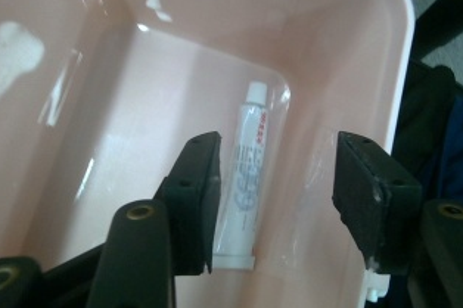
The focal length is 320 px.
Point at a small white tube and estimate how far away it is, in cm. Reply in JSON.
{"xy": [233, 257], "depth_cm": 21.4}
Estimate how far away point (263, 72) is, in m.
0.25
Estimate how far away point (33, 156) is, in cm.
18.9
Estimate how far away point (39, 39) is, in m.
0.16
